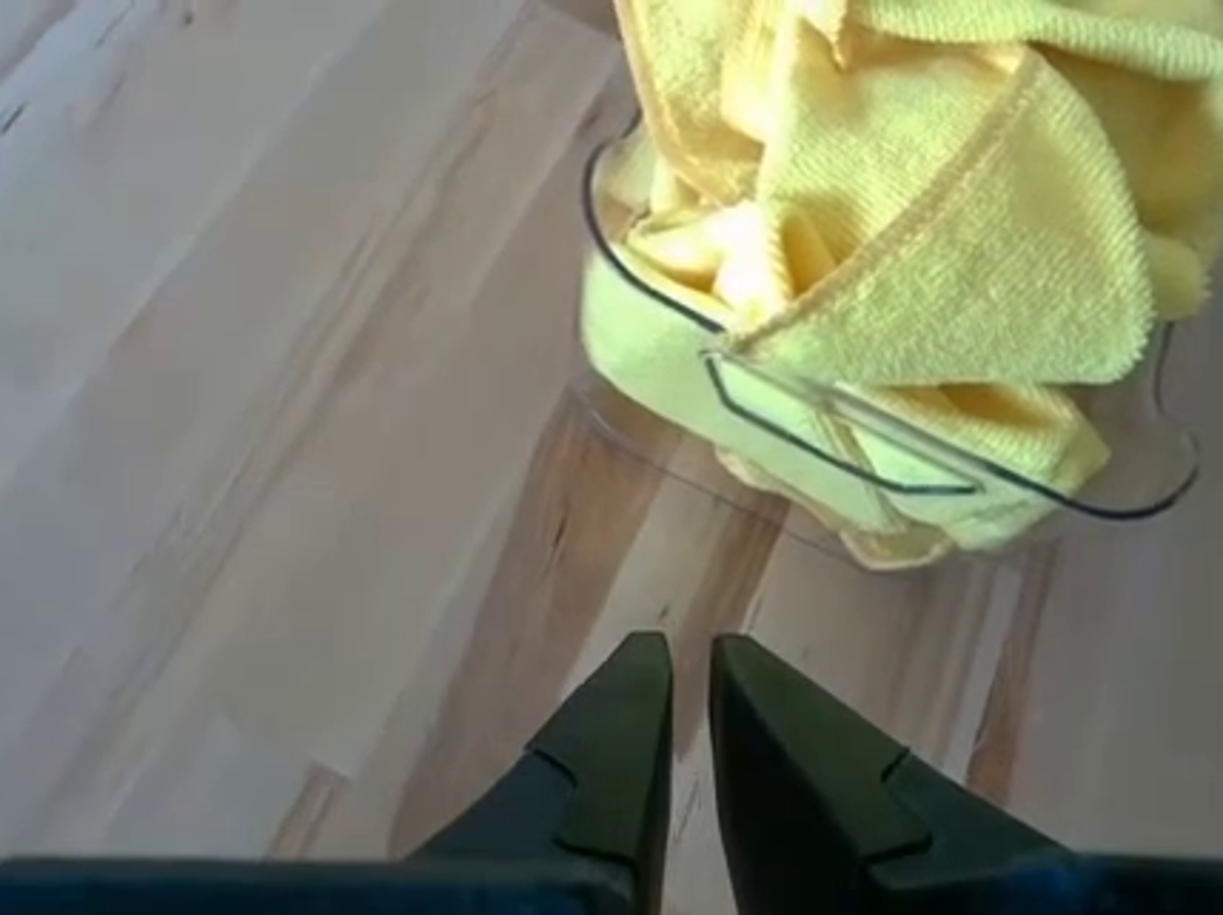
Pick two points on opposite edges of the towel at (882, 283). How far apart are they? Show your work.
Real size ~ 15.6 cm
Opposite edges: (585, 283), (1207, 283)
Apparent size = 1207 - 585 = 622 px
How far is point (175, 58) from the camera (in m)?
0.333
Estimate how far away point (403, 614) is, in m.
0.288
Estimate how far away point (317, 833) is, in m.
0.264
